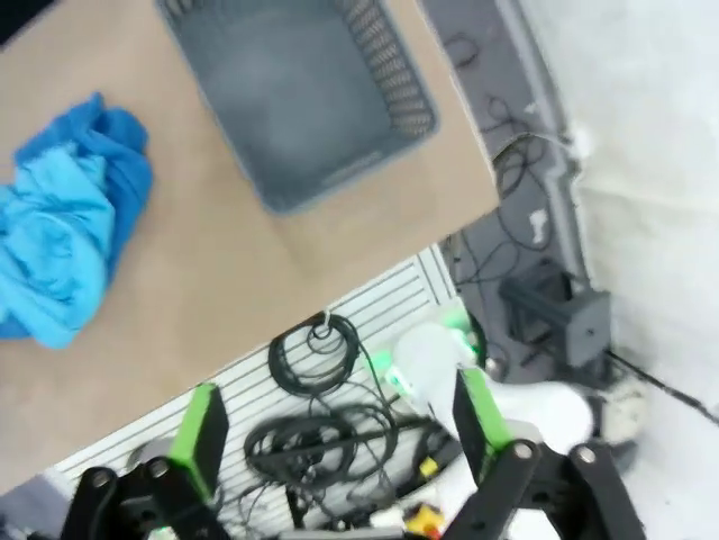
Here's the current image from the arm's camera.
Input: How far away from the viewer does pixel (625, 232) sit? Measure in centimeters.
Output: Pixel (625, 232) sits about 146.6 centimeters away.
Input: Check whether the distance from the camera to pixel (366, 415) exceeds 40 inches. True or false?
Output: false
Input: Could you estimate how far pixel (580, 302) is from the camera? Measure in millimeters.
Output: 1470 millimeters.
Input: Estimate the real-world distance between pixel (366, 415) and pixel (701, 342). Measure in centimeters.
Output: I get 151.2 centimeters.
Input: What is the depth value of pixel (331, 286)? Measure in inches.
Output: 23.2 inches from the camera.
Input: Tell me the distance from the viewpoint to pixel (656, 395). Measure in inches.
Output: Somewhere near 64.6 inches.
